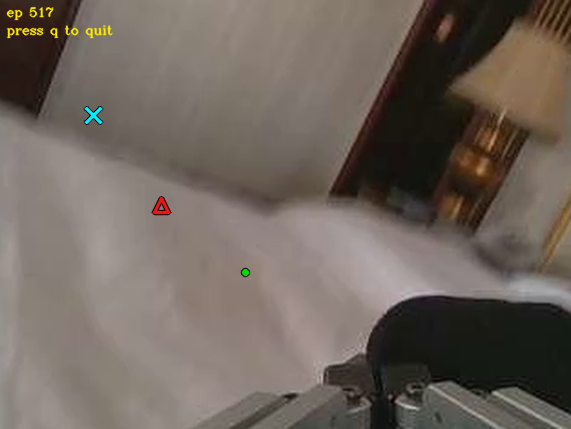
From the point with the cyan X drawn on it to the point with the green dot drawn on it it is 2.37 meters.
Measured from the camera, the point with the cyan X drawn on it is 3.29 meters away.
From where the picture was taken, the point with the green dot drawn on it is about 1.13 meters away.
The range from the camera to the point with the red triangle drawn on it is 1.23 meters.
